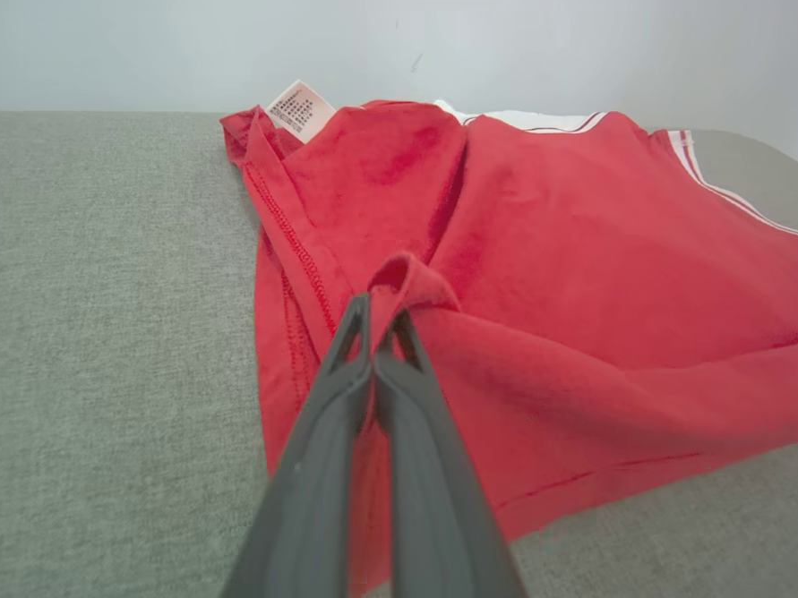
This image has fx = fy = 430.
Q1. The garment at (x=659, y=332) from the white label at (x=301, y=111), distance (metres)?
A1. 0.226 metres

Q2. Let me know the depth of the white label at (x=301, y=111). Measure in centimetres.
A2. 23.8 centimetres

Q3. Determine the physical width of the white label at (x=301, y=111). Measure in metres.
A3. 0.027 metres

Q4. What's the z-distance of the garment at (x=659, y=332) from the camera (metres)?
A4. 0.221 metres

